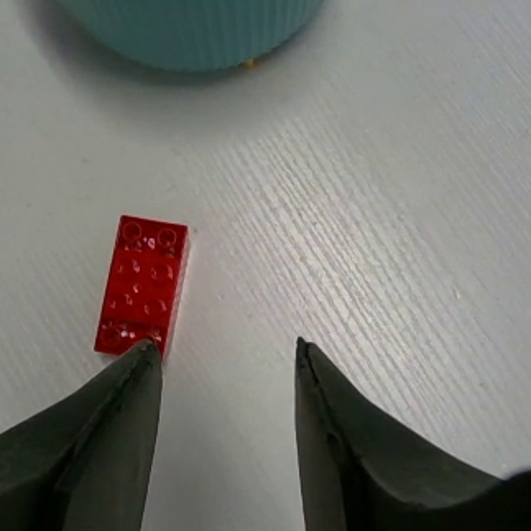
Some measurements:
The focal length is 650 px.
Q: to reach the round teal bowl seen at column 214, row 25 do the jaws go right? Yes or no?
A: No
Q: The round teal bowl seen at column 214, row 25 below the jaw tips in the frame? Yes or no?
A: No.
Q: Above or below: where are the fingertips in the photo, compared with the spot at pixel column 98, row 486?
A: The fingertips appear above the spot at pixel column 98, row 486 in the photo.
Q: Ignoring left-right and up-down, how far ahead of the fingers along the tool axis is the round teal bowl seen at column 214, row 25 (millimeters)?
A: The approach-axis offset between the TCP and the round teal bowl seen at column 214, row 25 is 160 millimeters.
